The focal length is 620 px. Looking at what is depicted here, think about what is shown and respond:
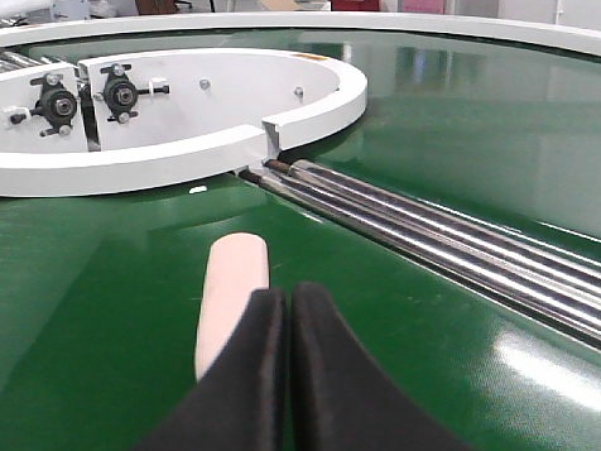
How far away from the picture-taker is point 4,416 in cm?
35.8

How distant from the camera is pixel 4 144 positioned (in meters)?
0.955

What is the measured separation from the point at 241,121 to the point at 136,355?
0.792 metres

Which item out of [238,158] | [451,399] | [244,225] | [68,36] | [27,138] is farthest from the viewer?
[68,36]

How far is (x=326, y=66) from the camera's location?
3.245ft

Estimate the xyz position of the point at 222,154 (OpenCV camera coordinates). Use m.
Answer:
(-0.082, -0.075, 0.654)

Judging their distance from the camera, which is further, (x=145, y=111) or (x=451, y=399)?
(x=145, y=111)

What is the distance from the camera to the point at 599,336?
0.405 m

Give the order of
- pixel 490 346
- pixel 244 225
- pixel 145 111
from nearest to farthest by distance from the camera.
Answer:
pixel 490 346 < pixel 244 225 < pixel 145 111

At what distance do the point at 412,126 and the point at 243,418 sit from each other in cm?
76.9

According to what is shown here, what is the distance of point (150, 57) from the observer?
1.120 m

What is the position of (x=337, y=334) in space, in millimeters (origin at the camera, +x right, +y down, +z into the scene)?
(15, 42, 247)

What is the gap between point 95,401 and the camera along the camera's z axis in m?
0.366

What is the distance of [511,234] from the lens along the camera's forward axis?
537 millimetres

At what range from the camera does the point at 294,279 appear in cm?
47.8

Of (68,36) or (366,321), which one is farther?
(68,36)

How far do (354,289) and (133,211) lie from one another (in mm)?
246

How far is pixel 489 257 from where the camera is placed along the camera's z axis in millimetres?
501

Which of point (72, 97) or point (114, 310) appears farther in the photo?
point (72, 97)

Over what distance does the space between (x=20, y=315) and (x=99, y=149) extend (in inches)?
28.69

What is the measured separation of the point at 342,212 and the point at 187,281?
0.565 feet

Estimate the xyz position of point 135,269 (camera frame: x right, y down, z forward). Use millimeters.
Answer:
(-131, 35, 496)

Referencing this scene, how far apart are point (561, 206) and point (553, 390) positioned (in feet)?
0.878
